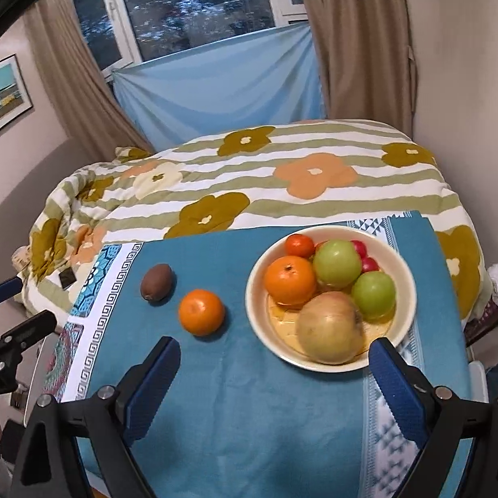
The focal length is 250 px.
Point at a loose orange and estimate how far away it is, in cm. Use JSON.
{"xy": [202, 312], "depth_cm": 27.9}
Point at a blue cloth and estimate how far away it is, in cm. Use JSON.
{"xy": [256, 421], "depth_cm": 23.0}
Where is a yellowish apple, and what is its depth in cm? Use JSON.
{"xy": [330, 326], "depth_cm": 20.6}
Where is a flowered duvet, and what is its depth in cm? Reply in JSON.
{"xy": [272, 178], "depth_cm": 81.5}
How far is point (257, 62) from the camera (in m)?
1.039
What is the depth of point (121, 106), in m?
1.159
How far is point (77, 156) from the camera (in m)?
1.155
